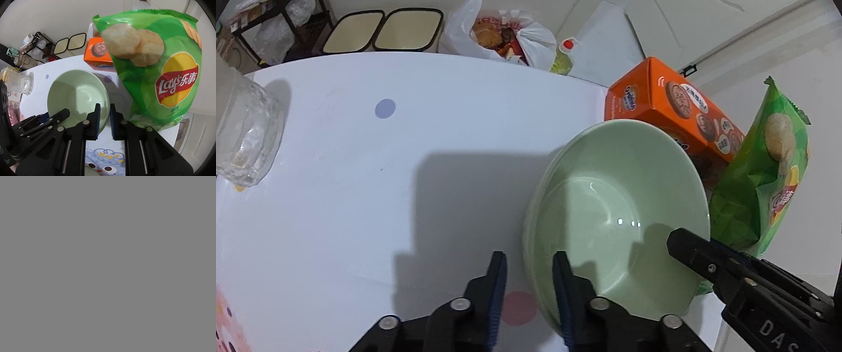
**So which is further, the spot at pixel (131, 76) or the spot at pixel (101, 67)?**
The spot at pixel (101, 67)

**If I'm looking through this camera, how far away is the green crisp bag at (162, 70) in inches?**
2.2 inches

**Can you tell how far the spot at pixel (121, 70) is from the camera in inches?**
2.9 inches

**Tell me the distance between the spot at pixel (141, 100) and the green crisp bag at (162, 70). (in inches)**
1.3 inches

